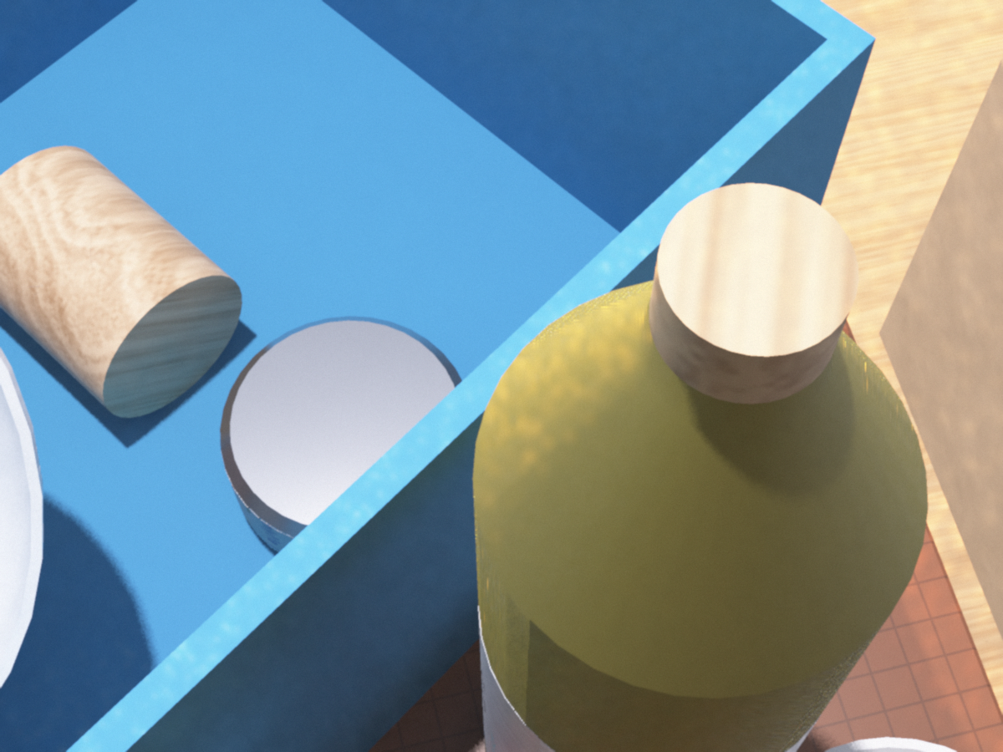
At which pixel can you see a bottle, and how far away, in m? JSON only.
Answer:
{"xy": [694, 497], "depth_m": 0.259}

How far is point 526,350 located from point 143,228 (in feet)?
0.848

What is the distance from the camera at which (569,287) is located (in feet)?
1.300

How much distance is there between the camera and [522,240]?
59.8 centimetres

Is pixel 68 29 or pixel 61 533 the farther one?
pixel 68 29

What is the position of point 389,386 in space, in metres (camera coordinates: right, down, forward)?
(-0.038, 0.004, 0.531)

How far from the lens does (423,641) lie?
1.565 ft

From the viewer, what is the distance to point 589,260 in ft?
1.949

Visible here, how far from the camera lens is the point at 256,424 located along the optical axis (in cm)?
52.5

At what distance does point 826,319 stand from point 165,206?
1.371 feet

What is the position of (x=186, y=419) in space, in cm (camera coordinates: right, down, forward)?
(-11.3, 1.5, 56.5)

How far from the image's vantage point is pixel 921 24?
161.3 centimetres

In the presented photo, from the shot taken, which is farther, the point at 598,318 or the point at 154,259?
the point at 154,259

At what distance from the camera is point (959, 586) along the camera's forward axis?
134.0 centimetres

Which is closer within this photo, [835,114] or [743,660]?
[743,660]

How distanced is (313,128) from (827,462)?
39.9 cm

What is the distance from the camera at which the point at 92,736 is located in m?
0.345

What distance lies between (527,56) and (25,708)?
281 millimetres
